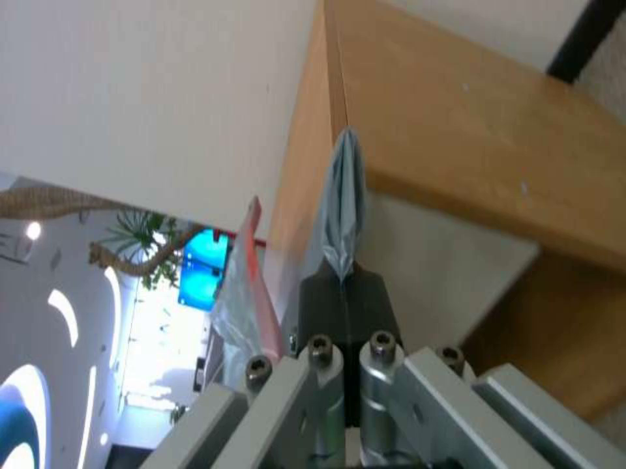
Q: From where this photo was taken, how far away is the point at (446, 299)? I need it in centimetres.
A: The point at (446, 299) sits about 26.6 cm away.
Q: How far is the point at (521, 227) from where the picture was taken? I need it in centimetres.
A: Roughly 22.1 cm from the viewpoint.
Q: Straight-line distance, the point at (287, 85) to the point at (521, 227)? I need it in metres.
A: Somewhere around 0.402 m.
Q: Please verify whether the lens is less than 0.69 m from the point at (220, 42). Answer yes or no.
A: Yes
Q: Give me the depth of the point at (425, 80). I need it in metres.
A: About 0.316 m.
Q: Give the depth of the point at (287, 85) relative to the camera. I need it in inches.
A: I'd say 20.7 in.
